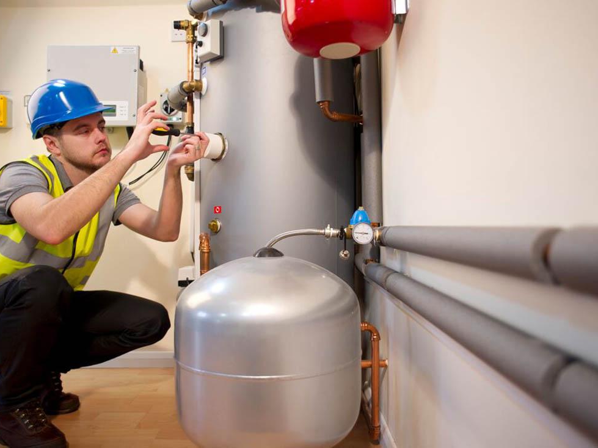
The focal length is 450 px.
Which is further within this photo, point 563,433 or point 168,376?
point 168,376

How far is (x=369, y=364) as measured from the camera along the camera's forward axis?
3.21 feet

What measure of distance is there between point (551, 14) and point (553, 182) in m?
0.13

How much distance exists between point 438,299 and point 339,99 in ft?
2.50

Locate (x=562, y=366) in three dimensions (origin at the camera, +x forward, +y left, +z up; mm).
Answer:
(303, -176, -95)

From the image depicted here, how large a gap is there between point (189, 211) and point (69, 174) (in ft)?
2.08

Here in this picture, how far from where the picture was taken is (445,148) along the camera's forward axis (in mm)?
609

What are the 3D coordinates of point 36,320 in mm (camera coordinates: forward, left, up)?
(1007, 600, -220)

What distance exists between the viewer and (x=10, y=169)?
109 cm

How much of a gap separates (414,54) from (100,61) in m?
1.39

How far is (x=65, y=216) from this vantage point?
986 mm

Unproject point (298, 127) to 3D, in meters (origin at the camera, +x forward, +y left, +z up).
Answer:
(1.10, 0.00, 0.24)

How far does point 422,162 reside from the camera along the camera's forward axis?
2.35 feet

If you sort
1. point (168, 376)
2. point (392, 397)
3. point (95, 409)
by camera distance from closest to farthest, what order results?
point (392, 397)
point (95, 409)
point (168, 376)

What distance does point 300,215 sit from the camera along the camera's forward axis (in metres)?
1.09

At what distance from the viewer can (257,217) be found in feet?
3.57

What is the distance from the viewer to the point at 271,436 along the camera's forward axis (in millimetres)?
566

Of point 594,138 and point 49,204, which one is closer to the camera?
point 594,138

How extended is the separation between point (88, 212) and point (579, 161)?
97 cm

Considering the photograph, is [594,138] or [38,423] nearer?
[594,138]

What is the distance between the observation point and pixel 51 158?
1235mm

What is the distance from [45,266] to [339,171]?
758 millimetres

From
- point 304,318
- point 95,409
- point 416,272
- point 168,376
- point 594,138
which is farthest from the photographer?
point 168,376
